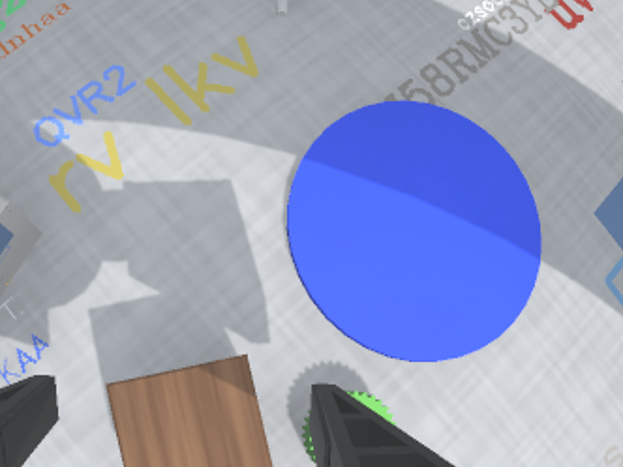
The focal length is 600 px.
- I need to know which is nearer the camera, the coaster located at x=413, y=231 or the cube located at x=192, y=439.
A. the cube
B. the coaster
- A
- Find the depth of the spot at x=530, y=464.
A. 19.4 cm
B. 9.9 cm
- A
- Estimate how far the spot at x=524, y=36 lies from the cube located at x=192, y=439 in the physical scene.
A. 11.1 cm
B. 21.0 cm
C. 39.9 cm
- B
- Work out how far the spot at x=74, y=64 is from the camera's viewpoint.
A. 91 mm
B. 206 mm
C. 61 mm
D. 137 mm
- B
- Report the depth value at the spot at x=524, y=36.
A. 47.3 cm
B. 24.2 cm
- B
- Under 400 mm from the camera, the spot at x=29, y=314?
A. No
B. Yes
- B
